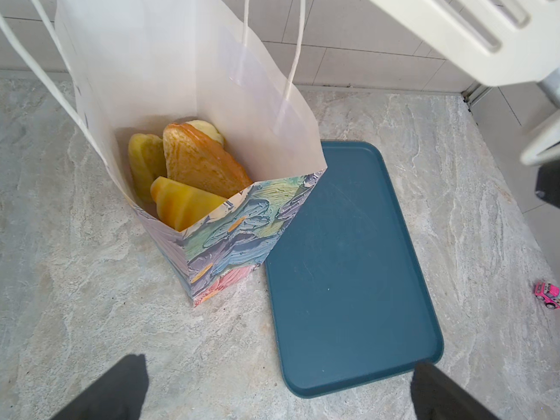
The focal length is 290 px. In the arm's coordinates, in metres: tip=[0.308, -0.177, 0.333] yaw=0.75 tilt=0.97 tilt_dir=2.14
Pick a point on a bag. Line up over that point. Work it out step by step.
Bag: pixel (161, 63)
Going straight down, the gripper lands at: (212, 368)
Gap right in the picture ≈ -0.089 m
Gap up in the picture ≈ 0.258 m
Picture right, in the arm's axes = (cos(yaw), sin(yaw)) = (cos(0.75), sin(0.75)) = (0.732, 0.682)
Picture up, in the arm's axes = (-sin(yaw), cos(yaw)) = (-0.682, 0.732)
Move = gap right × picture right + gap up × picture up = -0.089 × (0.732, 0.682) + 0.258 × (-0.682, 0.732) = (-0.241, 0.128) m
Goal = tip + move = (0.308, -0.177) + (-0.241, 0.128) = (0.067, -0.049) m
Length of the move = √((-0.241)² + 0.128²) = 0.273 m
Lined up before moving (within 0.02 m)? 0.273 ≥ 0.02, so no
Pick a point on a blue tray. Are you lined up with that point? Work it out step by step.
Blue tray: pixel (355, 321)
Going straight down, the gripper lands at: (212, 368)
Gap right in the picture ≈ 0.208 m
Gap up in the picture ≈ 0.056 m
Picture right, in the arm's axes = (cos(yaw), sin(yaw)) = (cos(0.75), sin(0.75)) = (0.732, 0.682)
Picture up, in the arm's axes = (-sin(yaw), cos(yaw)) = (-0.682, 0.732)
Move = gap right × picture right + gap up × picture up = 0.208 × (0.732, 0.682) + 0.056 × (-0.682, 0.732) = (0.114, 0.183) m
Goal = tip + move = (0.308, -0.177) + (0.114, 0.183) = (0.422, 0.006) m
Length of the move = √(0.114² + 0.183²) = 0.216 m
Lined up (within 0.02 m)? 0.216 ≥ 0.02, so no
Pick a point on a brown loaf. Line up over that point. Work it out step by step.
Brown loaf: pixel (201, 165)
Going straight down, the gripper lands at: (212, 368)
Gap right in the picture ≈ -0.040 m
Gap up in the picture ≈ 0.179 m
Picture right, in the arm's axes = (cos(yaw), sin(yaw)) = (cos(0.75), sin(0.75)) = (0.732, 0.682)
Picture up, in the arm's axes = (-sin(yaw), cos(yaw)) = (-0.682, 0.732)
Move = gap right × picture right + gap up × picture up = -0.040 × (0.732, 0.682) + 0.179 × (-0.682, 0.732) = (-0.151, 0.104) m
Goal = tip + move = (0.308, -0.177) + (-0.151, 0.104) = (0.157, -0.073) m
Length of the move = √((-0.151)² + 0.104²) = 0.183 m
Lined up before moving (within 0.02 m)? 0.183 ≥ 0.02, so no
